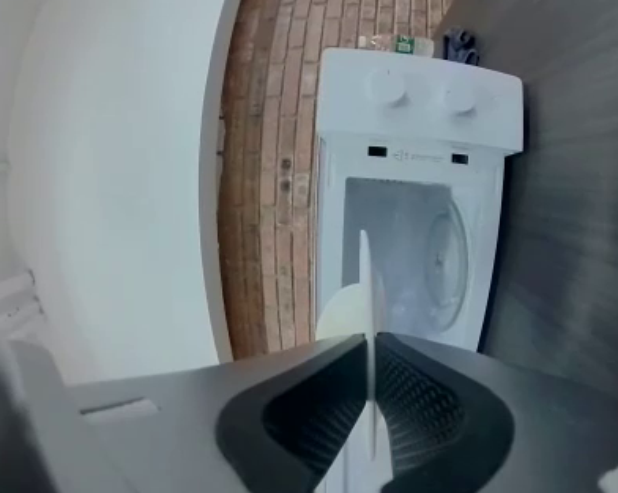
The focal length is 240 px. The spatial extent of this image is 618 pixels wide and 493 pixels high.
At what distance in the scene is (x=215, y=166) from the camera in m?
0.786

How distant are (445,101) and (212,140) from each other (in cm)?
74.1

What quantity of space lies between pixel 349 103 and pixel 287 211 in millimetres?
601

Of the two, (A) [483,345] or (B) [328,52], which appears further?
(A) [483,345]

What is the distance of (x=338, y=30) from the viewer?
629 millimetres

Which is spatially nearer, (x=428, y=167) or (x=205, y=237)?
(x=428, y=167)

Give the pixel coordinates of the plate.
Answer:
(368,295)

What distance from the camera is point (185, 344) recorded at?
89.1 cm

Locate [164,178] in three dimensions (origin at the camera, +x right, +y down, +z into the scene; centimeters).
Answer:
(-47.4, -20.4, 73.8)

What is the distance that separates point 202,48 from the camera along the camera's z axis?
612 millimetres

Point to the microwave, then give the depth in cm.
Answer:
[424,120], 21.0 cm

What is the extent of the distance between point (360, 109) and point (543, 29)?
25.6cm

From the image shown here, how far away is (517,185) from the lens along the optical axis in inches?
8.73

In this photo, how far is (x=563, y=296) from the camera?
0.489ft

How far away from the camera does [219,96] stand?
28.42 inches

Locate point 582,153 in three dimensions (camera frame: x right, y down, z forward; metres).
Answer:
(0.244, -0.082, 0.115)

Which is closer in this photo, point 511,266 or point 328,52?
point 328,52

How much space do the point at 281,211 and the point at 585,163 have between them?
780 mm

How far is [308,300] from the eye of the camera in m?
0.878
